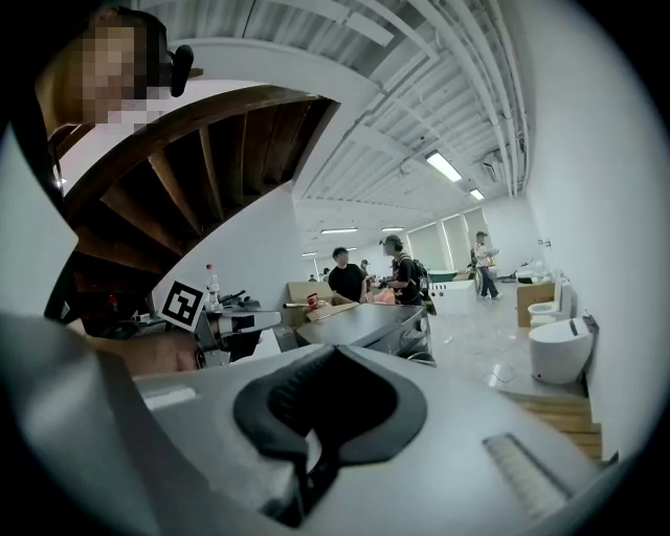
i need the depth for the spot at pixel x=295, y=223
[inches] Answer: Around 82.4 in.
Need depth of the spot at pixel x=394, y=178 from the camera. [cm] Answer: About 263.2 cm.
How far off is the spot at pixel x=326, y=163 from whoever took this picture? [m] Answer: Roughly 1.667 m.
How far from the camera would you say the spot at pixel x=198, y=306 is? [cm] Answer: That's 17.6 cm.
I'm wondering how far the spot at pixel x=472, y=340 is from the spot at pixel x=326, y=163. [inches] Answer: 127.0 in or so.
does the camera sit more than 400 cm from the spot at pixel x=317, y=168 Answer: No
